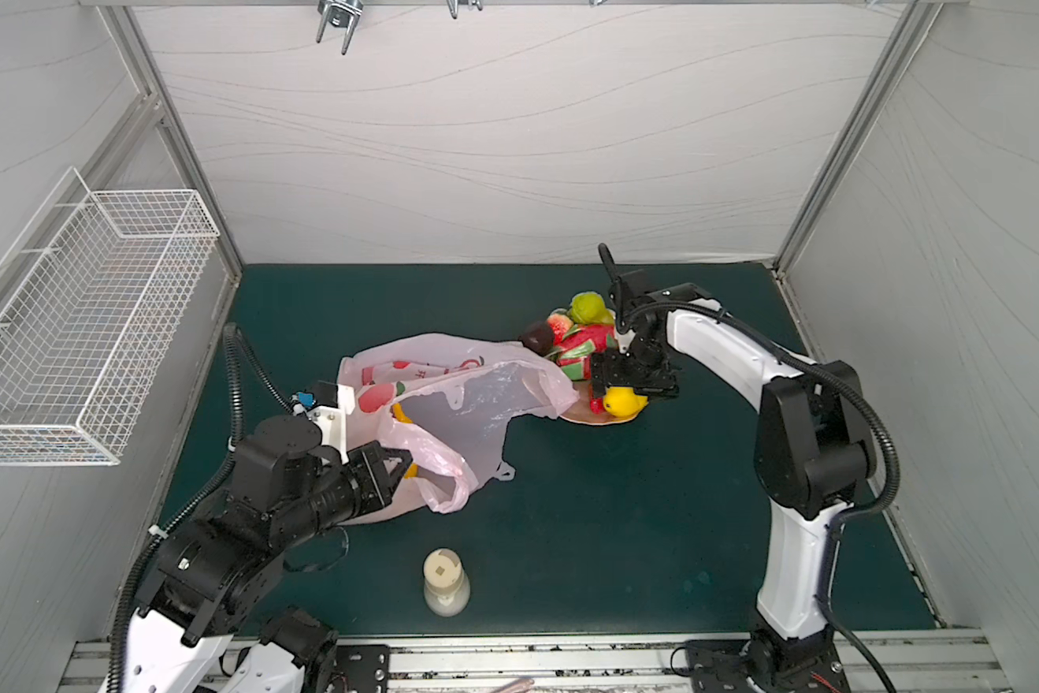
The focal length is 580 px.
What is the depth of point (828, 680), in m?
0.744
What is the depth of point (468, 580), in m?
0.820
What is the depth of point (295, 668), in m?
0.625
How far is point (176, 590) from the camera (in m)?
0.446
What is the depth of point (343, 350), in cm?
103.9
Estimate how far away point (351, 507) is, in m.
0.575
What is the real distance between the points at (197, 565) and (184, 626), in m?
0.042
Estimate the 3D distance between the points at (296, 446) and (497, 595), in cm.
46.7
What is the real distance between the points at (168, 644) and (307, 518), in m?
0.140
